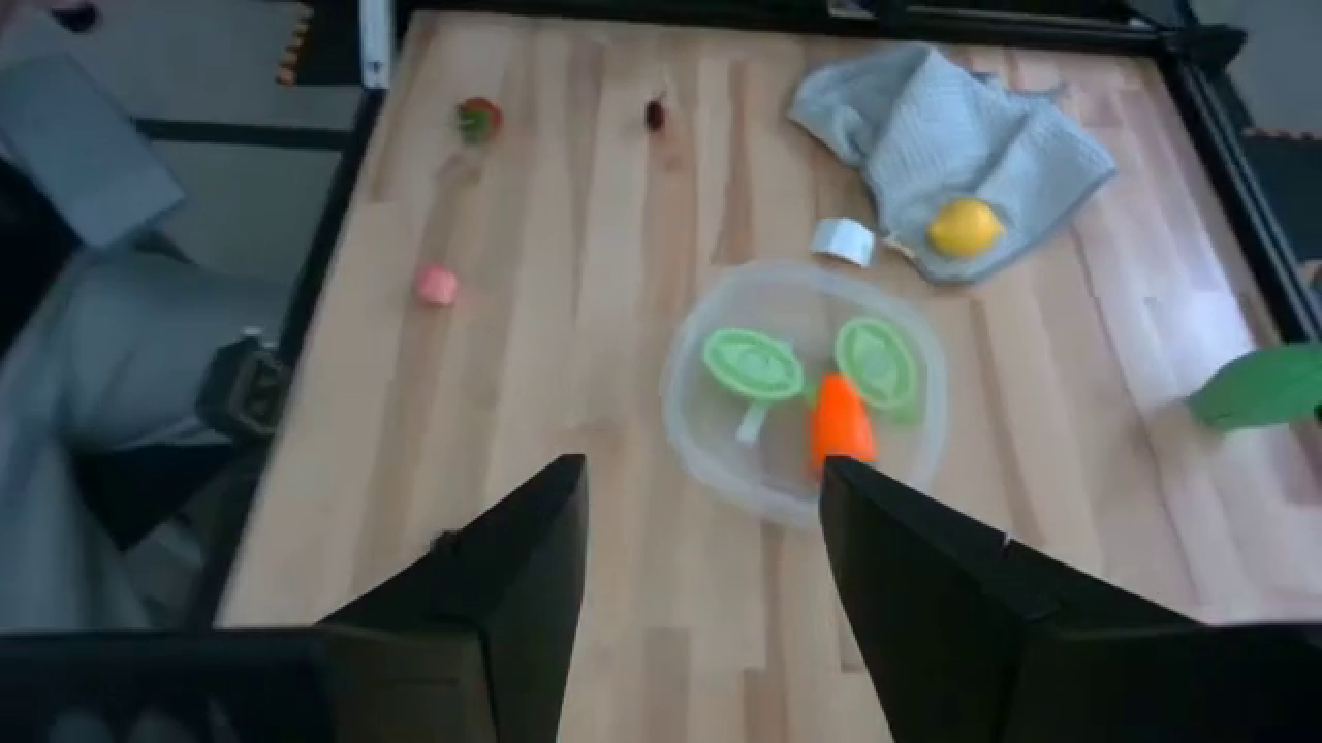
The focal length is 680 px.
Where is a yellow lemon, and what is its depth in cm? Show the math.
Pixel: (965, 228)
Endpoints: (940, 252), (989, 204)
Size in the image = sqrt((989 - 940)^2 + (252 - 204)^2) = 69 px
Real size ≈ 4.9 cm
Depth = focal length * real size / size in the image = 680 * 4.9 / 69 = 48.3 cm
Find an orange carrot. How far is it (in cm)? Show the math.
Pixel: (841, 426)
Endpoints: (812, 423), (868, 423)
Size in the image = 868 - 812 = 56 px
Real size ≈ 3.4 cm
Depth = focal length * real size / size in the image = 680 * 3.4 / 56 = 41.3 cm
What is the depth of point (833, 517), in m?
0.10
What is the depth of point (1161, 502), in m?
0.45
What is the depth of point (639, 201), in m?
0.55
